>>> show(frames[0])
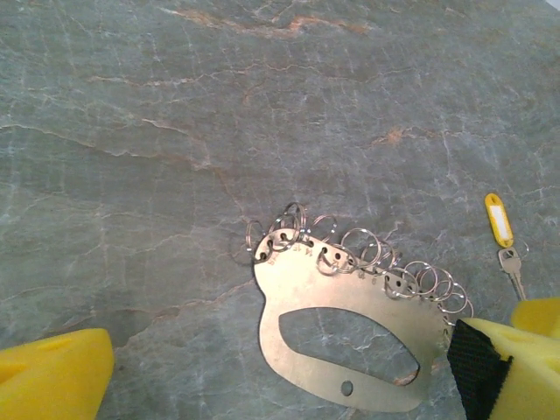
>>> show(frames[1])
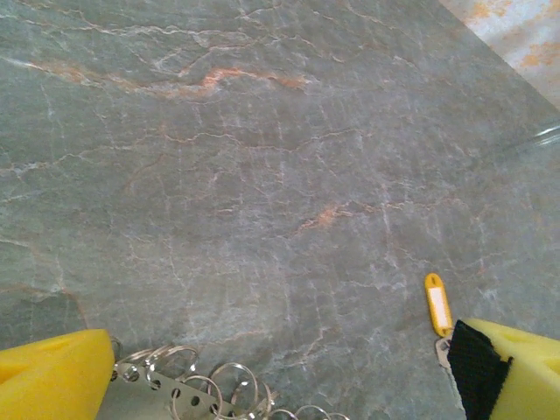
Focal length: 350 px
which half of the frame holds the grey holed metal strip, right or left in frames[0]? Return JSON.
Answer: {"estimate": "right"}
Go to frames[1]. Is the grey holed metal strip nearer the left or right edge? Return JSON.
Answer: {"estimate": "left"}
